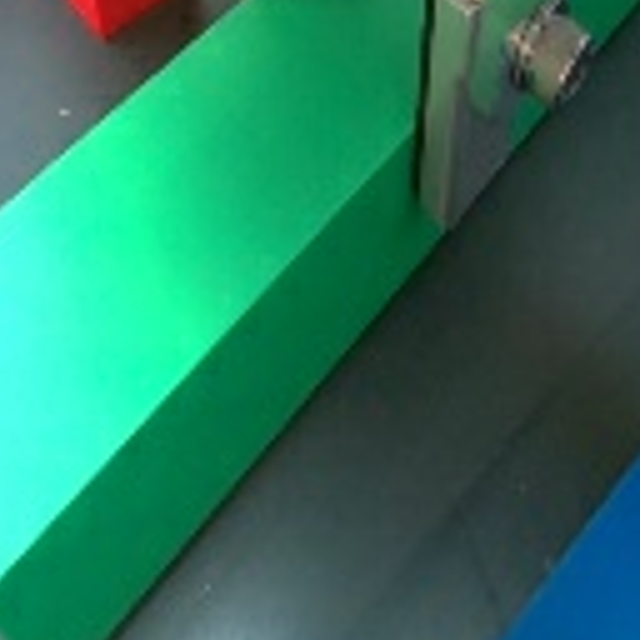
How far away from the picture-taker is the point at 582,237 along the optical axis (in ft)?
0.56

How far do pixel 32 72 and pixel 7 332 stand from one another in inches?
3.11

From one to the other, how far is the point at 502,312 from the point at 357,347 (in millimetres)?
31

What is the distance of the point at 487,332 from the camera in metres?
0.16

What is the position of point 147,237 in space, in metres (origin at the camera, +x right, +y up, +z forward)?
(-0.029, 0.010, 0.129)

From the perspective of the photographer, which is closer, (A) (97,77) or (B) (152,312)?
(B) (152,312)

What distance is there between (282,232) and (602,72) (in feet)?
0.34

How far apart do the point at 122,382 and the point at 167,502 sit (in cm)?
2.2

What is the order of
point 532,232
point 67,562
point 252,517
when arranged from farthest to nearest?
point 532,232 > point 252,517 > point 67,562

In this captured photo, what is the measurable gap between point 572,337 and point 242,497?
7.1 cm

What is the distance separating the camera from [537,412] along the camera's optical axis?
0.15 meters

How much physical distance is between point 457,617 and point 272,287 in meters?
0.05

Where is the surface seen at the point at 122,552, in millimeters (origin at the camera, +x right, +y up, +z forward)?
(-32, -29, 130)

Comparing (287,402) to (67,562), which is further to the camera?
(287,402)

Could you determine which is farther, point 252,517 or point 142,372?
point 252,517

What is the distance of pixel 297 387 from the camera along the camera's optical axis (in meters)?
0.15

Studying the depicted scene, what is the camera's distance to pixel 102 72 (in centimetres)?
18.4

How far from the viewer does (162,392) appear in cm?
11.9

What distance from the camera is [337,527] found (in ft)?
0.47

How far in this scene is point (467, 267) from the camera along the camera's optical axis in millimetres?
166

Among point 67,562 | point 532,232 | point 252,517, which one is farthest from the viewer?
point 532,232

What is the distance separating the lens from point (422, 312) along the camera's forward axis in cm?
16.1

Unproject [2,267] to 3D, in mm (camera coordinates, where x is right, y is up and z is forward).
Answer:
(-51, 6, 126)
